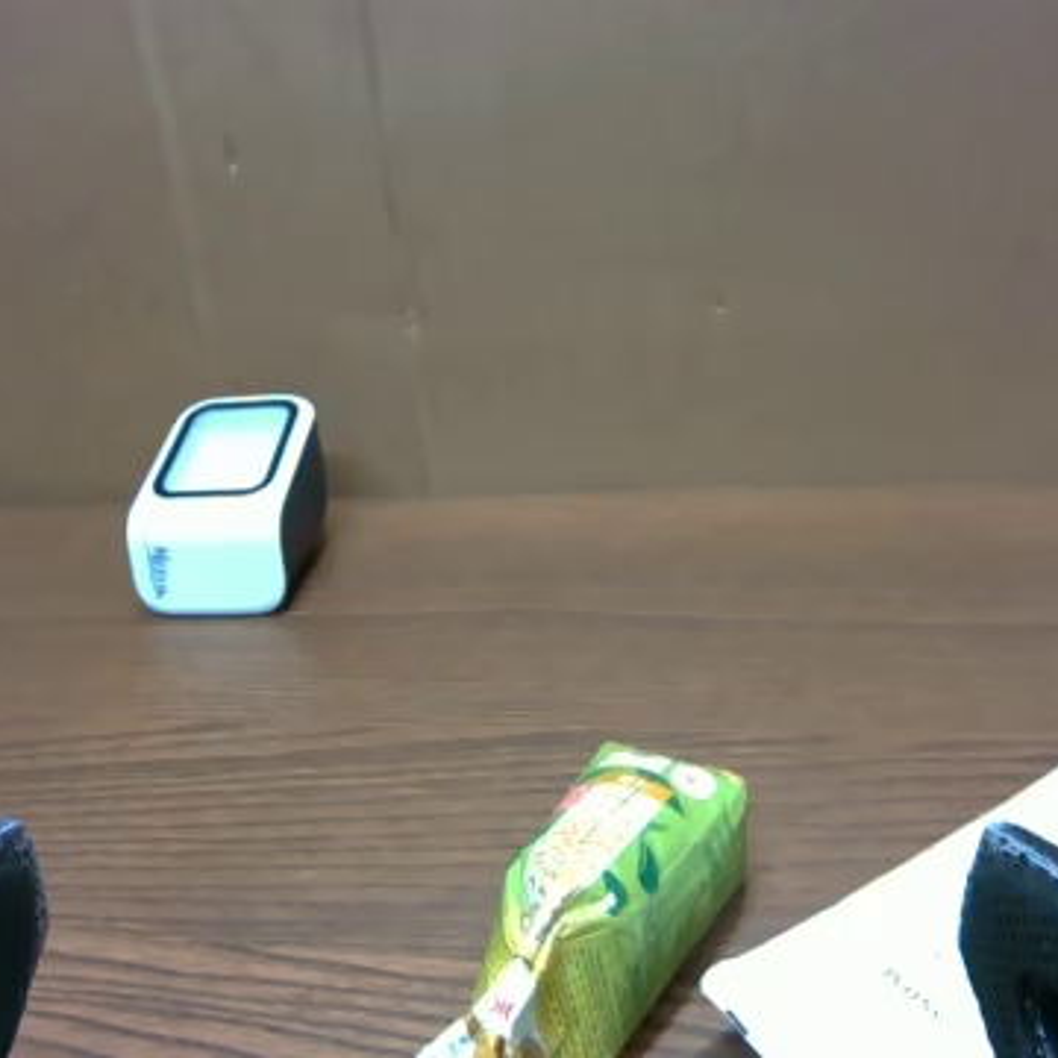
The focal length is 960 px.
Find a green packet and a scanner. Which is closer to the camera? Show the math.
Green packet: pixel (621, 889), depth ≈ 26.1 cm
Scanner: pixel (227, 509), depth ≈ 51.2 cm
Comparison: 26.1 < 51.2
Closer to the camera: green packet
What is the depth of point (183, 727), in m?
0.44
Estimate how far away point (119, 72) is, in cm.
56.9
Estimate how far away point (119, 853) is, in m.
0.37
